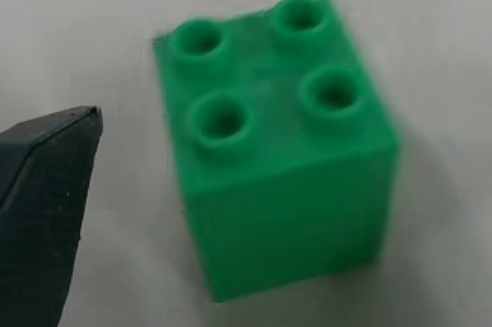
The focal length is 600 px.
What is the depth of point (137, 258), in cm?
11.7
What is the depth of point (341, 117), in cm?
8.7
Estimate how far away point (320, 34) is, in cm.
10.0
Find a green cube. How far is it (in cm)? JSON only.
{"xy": [285, 138], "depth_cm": 9.0}
